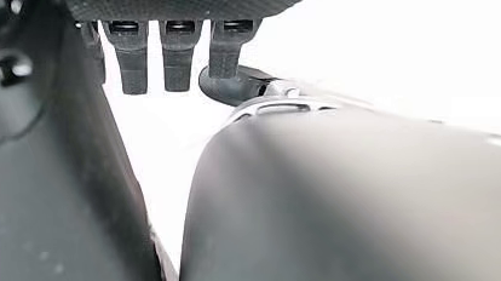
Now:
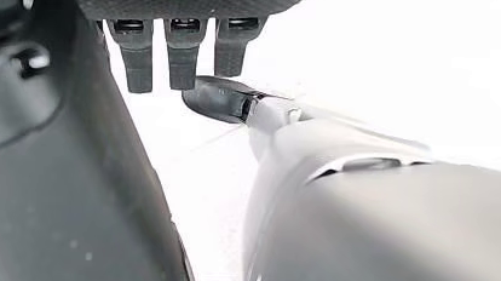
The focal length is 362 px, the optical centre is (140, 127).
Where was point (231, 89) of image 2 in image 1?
[247, 75]
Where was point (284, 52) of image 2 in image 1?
[302, 38]
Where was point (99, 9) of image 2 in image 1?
on the gripper
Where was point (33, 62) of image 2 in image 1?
moved
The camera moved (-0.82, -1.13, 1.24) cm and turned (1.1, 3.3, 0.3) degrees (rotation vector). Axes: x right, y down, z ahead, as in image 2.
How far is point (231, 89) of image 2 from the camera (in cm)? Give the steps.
Match in image 1: (247, 75)
Lens distortion: small
Corrected for the turn = (247, 75) rotated by (-1.1, -3.3, -0.3) degrees = (224, 82)
Shift in x = 224 - 231 = -7 px, too small to triangulate
Estimated depth ≈ 59.1 cm
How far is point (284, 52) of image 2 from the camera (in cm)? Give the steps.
Match in image 1: (302, 38)
Lens distortion: small
Corrected for the turn = (302, 38) rotated by (-1.1, -3.3, -0.3) degrees = (276, 47)
Shift in x = 276 - 284 = -8 px, too small to triangulate
Estimated depth ≈ 57.0 cm
